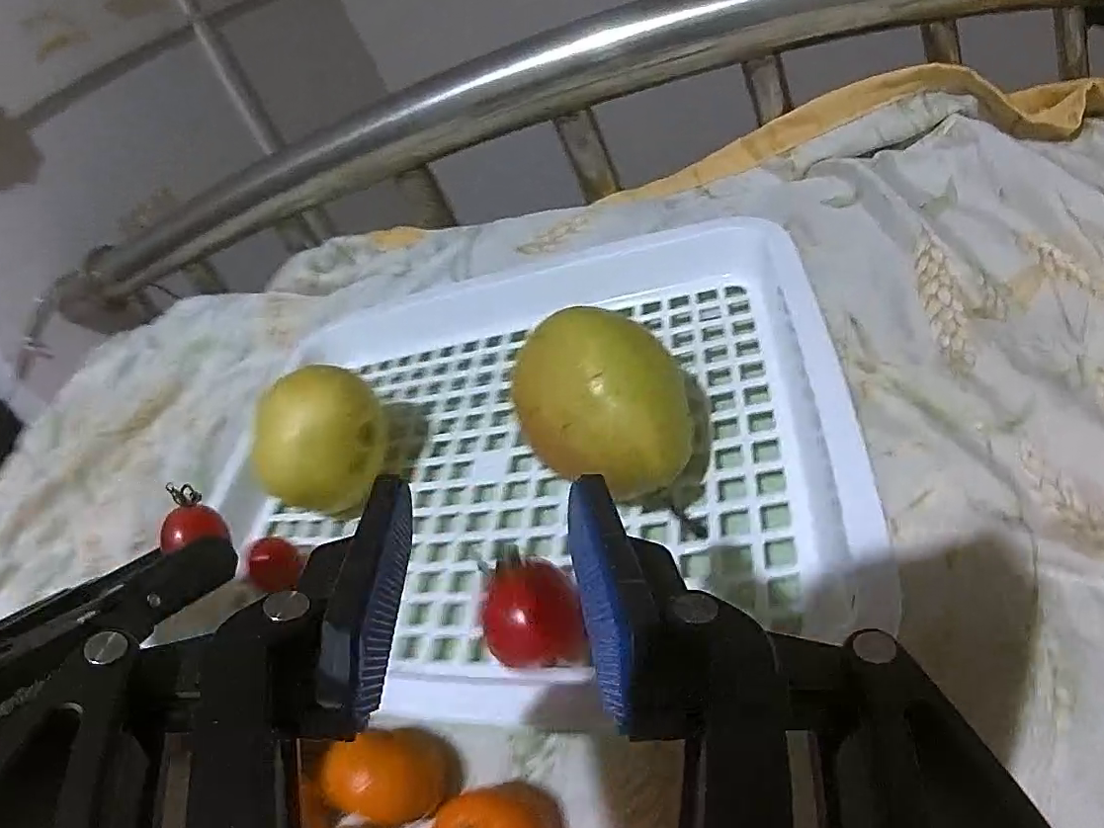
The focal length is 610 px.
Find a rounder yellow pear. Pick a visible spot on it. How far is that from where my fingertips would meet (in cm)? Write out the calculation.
Where the fingertips would meet: at (488, 504), depth ≈ 12.9 cm
Rounder yellow pear: at (599, 395), depth ≈ 20.7 cm
Forward = object depth − fingertip depth = 20.7 − 12.9 = 7.8 cm
Right of the fingertips ≈ 3.9 cm
Down from the fingertips ≈ -1.6 cm
Distance = √(forward² + right² + down²) = √(7.8² + 3.9² + (-1.6)²) = 8.9 cm
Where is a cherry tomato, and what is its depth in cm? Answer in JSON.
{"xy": [528, 606], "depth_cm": 16.7}
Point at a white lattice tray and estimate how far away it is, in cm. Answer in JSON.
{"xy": [786, 534], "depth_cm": 18.9}
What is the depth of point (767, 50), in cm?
33.7
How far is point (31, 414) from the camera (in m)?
0.645
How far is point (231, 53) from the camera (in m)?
1.016
